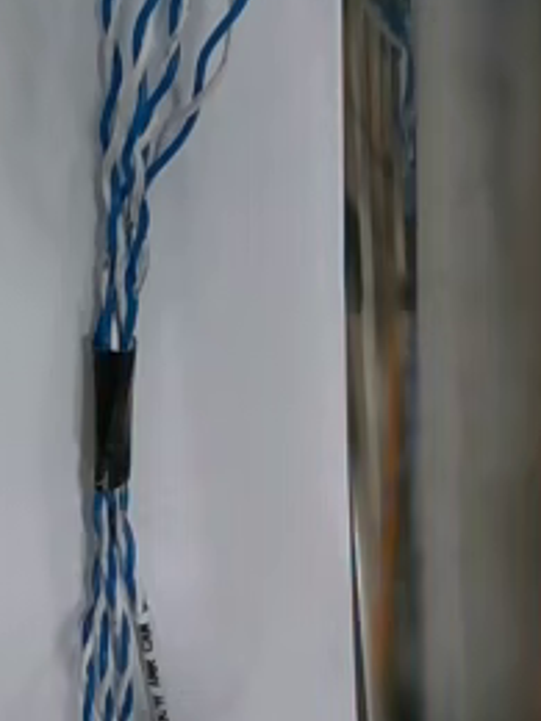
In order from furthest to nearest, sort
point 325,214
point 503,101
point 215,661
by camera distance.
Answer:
point 215,661, point 325,214, point 503,101

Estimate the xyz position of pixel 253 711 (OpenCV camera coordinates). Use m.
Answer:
(-0.003, 0.053, 0.173)

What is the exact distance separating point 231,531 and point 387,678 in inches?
1.46

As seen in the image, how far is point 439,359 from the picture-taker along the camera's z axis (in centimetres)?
14.6

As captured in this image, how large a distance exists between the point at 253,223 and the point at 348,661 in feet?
0.24

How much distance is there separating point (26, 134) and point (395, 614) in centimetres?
9.0

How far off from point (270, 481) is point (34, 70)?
6.7cm

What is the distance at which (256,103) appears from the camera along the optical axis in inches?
5.34

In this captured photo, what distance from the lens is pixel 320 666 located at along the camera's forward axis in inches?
6.85

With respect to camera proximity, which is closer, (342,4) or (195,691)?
(342,4)

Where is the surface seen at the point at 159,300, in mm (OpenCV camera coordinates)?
(-14, -8, 141)

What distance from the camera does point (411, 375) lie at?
0.499ft

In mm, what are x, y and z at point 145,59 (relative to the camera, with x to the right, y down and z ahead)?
(-15, -36, 128)

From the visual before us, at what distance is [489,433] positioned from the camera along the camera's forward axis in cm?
14.3

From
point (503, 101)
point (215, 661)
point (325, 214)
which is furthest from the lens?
point (215, 661)

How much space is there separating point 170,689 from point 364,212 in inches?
3.00

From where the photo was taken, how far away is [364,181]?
14.4 centimetres

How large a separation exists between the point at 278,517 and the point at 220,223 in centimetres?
4.6

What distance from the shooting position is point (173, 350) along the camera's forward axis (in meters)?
0.14

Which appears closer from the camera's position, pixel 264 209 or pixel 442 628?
pixel 264 209

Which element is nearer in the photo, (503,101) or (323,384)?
(503,101)

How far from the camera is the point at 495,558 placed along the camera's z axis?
0.490ft

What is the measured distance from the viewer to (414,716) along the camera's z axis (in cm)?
17.6
